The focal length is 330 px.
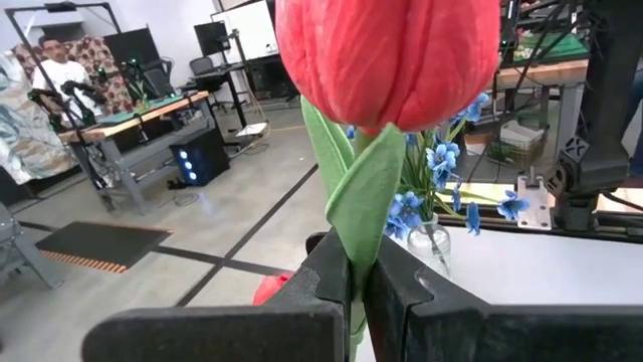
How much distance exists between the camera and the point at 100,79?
10.497ft

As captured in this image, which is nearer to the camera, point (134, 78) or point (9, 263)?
point (9, 263)

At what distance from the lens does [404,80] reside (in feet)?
0.230

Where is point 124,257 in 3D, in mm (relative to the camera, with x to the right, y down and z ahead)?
(-1565, 575, 2515)

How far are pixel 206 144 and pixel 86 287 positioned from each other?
5.651 ft

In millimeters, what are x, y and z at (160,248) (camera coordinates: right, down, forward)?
(-1286, 506, 2528)

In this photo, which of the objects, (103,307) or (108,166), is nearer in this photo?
(103,307)

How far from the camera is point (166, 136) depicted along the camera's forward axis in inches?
133.77

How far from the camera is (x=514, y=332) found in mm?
35

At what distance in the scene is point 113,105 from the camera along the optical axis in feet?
10.845

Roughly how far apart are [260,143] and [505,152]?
3043 millimetres

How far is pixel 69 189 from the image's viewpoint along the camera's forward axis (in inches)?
172.32

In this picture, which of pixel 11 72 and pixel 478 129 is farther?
pixel 11 72

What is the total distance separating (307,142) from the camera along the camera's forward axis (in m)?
3.960

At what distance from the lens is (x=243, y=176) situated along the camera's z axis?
3.484 m

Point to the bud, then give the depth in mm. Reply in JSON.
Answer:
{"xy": [387, 60], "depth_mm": 68}

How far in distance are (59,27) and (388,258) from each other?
15.398 ft

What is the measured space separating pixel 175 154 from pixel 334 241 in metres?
3.659
